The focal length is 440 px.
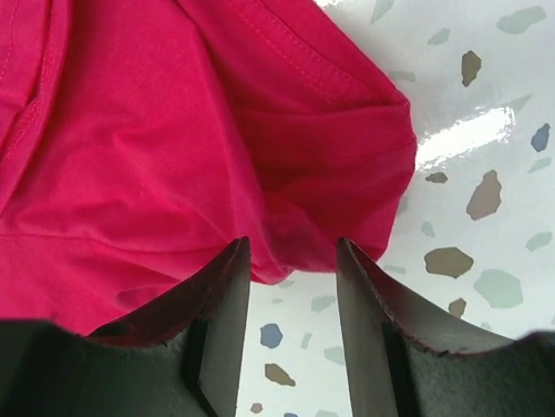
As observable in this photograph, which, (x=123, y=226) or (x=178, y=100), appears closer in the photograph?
(x=178, y=100)

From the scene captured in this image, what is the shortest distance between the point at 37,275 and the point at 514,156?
0.769ft

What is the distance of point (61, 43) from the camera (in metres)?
0.172

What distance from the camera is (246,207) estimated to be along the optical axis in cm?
18.2

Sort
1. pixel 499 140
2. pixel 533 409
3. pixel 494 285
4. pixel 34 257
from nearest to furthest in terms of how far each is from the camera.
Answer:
pixel 533 409
pixel 499 140
pixel 494 285
pixel 34 257

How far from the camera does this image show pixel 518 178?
6.89 inches

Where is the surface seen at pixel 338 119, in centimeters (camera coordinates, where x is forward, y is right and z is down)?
(17.0, 2.4, -3.5)

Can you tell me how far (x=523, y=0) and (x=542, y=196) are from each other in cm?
7.8

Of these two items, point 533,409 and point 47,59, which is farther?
point 47,59

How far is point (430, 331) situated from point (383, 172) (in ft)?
0.347

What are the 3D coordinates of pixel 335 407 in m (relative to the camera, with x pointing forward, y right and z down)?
(0.237, 0.031, 0.108)

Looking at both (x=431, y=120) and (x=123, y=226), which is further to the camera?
(x=123, y=226)

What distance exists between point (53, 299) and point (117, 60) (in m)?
0.132

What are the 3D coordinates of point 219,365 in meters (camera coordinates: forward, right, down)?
(0.094, -0.012, 0.033)

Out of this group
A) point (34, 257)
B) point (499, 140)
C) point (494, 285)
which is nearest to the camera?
point (499, 140)

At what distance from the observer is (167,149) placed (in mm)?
190

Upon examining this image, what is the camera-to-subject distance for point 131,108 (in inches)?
7.43

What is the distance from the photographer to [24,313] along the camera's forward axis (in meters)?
0.241

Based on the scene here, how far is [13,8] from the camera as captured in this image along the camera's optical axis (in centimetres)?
18.2

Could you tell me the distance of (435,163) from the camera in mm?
179

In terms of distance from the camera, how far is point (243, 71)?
0.569 feet

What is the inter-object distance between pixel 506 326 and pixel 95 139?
20.8 centimetres

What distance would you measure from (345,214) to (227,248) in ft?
0.205
